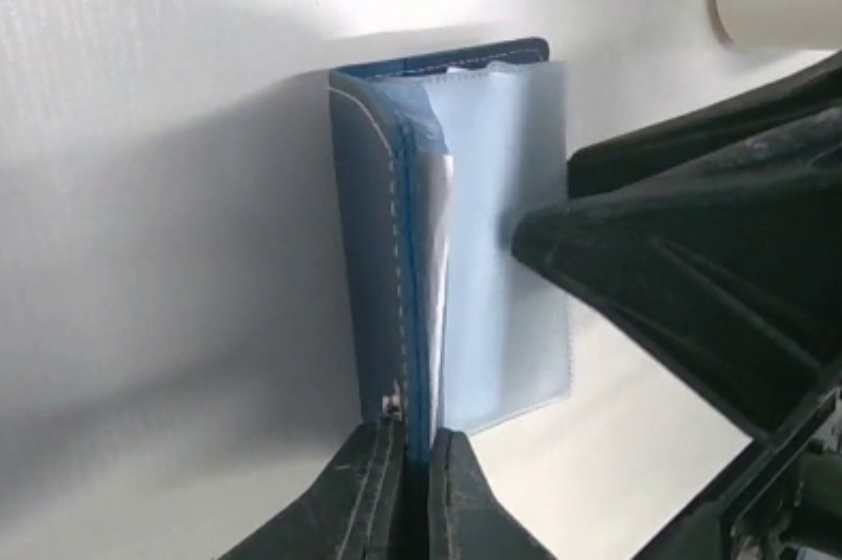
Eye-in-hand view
In this image, the card holder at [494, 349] sits on the gripper's right.
The forward distance from the fingertips along the tool axis to the card holder is 62mm.
